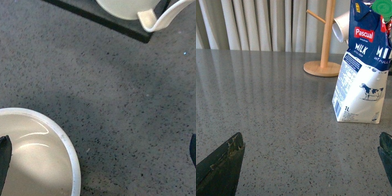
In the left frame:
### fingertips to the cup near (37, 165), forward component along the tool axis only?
8.1 cm.

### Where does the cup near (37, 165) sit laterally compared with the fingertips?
Left by 4.7 cm.

